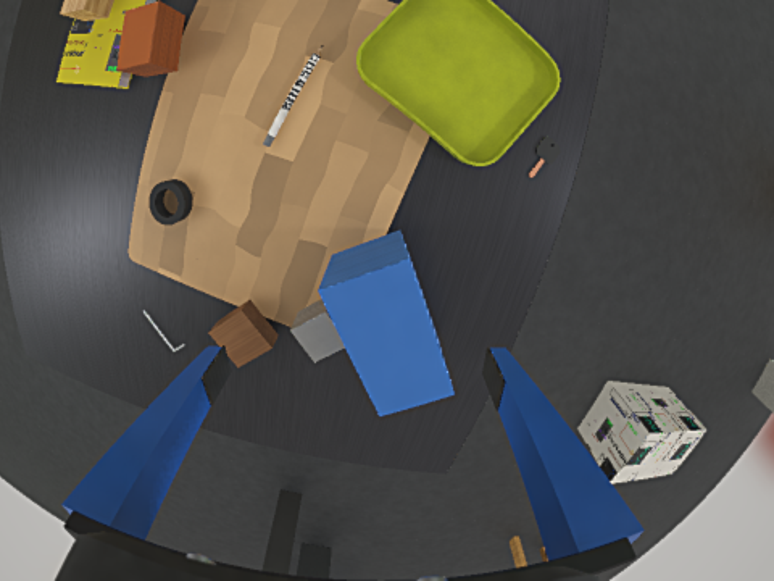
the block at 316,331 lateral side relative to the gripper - left
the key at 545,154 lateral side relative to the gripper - right
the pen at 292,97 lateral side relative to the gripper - left
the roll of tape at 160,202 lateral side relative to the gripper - left
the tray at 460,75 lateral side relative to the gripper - right
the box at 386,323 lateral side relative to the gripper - right
